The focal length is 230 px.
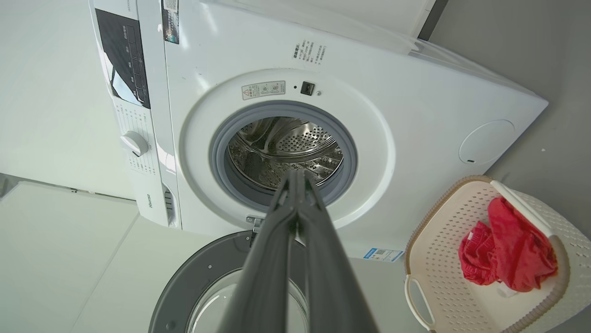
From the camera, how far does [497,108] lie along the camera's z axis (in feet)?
1.362

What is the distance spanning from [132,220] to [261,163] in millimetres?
1066

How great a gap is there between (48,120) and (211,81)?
4.468 feet

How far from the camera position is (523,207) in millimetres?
303

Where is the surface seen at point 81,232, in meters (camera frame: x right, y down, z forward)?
(-1.247, 0.410, 1.288)

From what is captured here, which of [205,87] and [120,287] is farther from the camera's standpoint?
[120,287]

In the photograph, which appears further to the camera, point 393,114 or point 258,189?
point 258,189

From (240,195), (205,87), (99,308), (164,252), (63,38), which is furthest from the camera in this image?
(164,252)

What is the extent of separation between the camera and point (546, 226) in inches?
10.97

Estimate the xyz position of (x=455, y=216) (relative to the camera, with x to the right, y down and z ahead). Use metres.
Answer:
(0.358, 0.117, 0.493)

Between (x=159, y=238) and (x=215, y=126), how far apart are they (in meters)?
1.213

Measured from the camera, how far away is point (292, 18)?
0.358 m

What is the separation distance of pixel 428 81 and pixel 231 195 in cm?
50.8

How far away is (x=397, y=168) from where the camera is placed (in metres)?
0.508

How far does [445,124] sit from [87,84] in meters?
1.397

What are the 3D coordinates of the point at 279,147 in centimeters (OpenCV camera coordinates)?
(-5.9, -6.7, 95.9)

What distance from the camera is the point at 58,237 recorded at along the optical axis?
4.064 ft

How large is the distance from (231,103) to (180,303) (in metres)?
0.482

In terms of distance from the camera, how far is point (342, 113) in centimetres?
44.8

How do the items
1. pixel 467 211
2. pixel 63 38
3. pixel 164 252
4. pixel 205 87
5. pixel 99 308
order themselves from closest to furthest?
1. pixel 205 87
2. pixel 467 211
3. pixel 63 38
4. pixel 99 308
5. pixel 164 252

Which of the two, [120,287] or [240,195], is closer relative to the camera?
[240,195]

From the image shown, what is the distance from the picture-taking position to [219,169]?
0.544 metres

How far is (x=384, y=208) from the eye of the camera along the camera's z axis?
595mm
